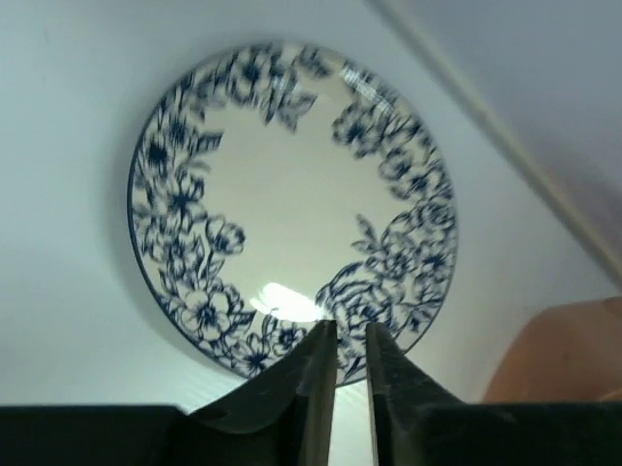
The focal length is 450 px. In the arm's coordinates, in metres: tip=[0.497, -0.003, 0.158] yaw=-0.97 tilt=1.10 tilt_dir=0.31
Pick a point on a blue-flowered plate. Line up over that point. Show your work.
Blue-flowered plate: at (290, 205)
Where the gripper would land: (247, 335)
Offset right in the image ≈ 0.025 m
Offset up in the image ≈ 0.082 m
Image right, in the arm's axes = (cos(yaw), sin(yaw)) = (cos(-0.97), sin(-0.97)) = (0.565, -0.825)
Image up, in the arm's axes = (-sin(yaw), cos(yaw)) = (0.825, 0.565)
Move = offset right × image right + offset up × image up = 0.025 × (0.565, -0.825) + 0.082 × (0.825, 0.565) = (0.082, 0.026) m
Goal = tip + move = (0.497, -0.003) + (0.082, 0.026) = (0.579, 0.023) m
Length of the move = √(0.082² + 0.026²) = 0.086 m
Already lined up (within 0.02 m)? 0.086 ≥ 0.02, so no
